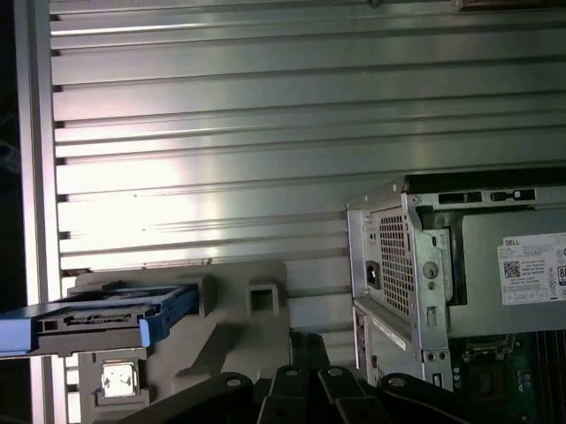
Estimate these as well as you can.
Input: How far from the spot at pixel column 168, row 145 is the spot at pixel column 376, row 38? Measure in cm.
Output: Around 25.9 centimeters.
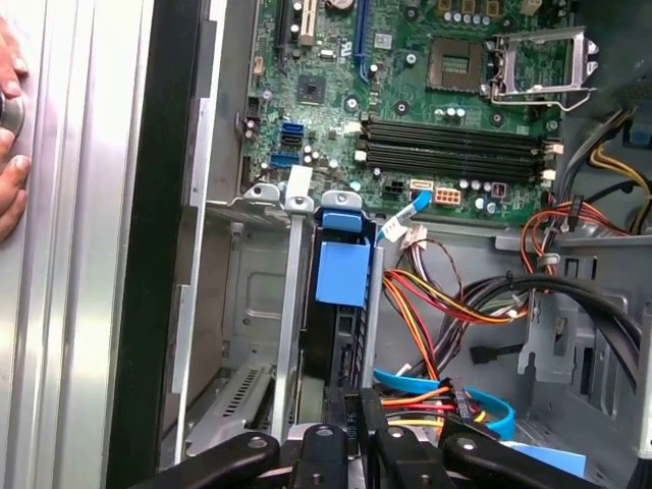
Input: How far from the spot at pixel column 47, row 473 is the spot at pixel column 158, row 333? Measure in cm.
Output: Around 28.8 centimeters.
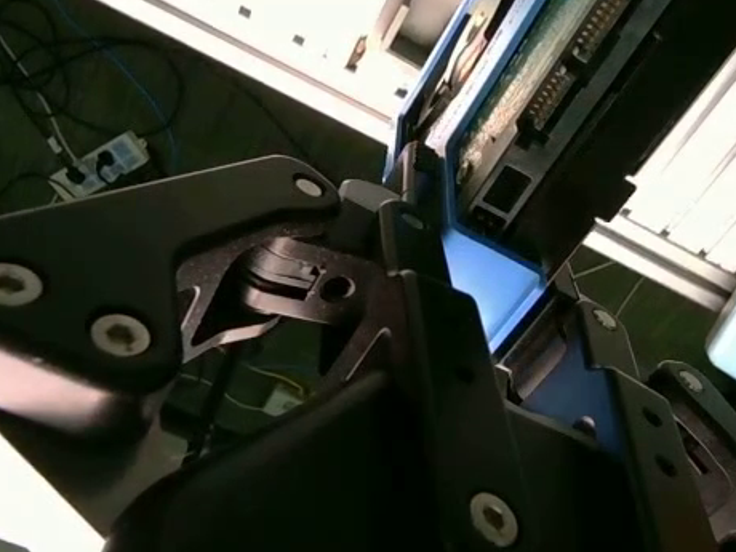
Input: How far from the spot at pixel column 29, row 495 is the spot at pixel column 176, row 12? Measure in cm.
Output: Around 43.0 centimeters.
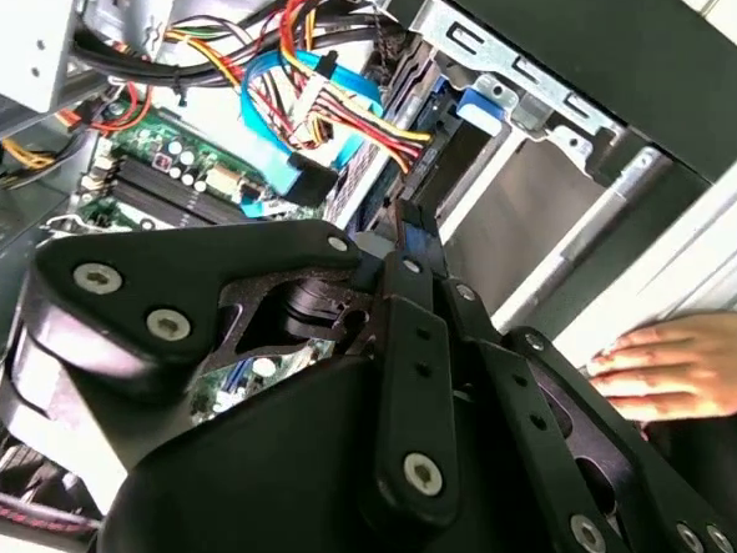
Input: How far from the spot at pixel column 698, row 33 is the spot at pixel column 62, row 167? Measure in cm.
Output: Around 37.8 centimeters.
